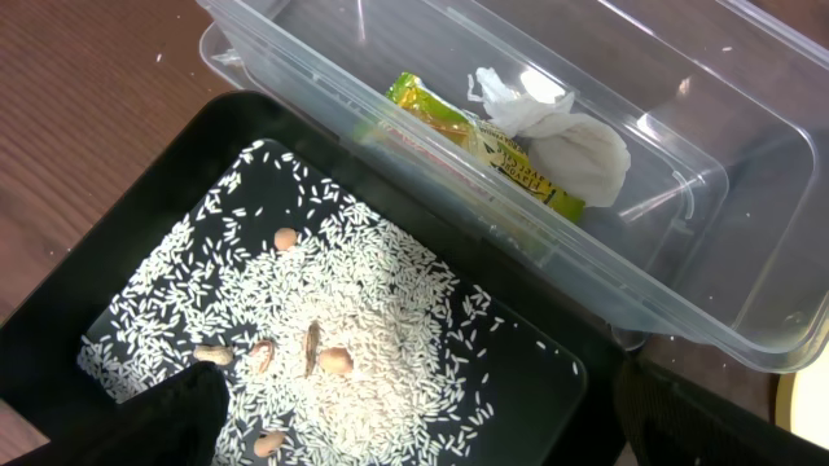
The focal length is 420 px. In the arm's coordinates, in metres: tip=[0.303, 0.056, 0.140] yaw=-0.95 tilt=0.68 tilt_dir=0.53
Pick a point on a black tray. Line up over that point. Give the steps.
Black tray: at (553, 400)
Going straight down, the gripper lands at: (395, 351)
Offset right in the image ≈ 0.090 m
Offset up in the image ≈ -0.026 m
Image right, in the arm's axes = (cos(yaw), sin(yaw)) = (cos(-0.95), sin(-0.95)) = (0.582, -0.813)
Image up, in the arm's axes = (-sin(yaw), cos(yaw)) = (0.813, 0.582)
Move = offset right × image right + offset up × image up = 0.090 × (0.582, -0.813) + (-0.026) × (0.813, 0.582) = (0.031, -0.088) m
Goal = tip + move = (0.303, 0.056) + (0.031, -0.088) = (0.334, -0.032) m
Distance to move = √(0.031² + (-0.088)²) = 0.093 m
Lined up before the move (within 0.02 m)? 0.093 ≥ 0.02, so no
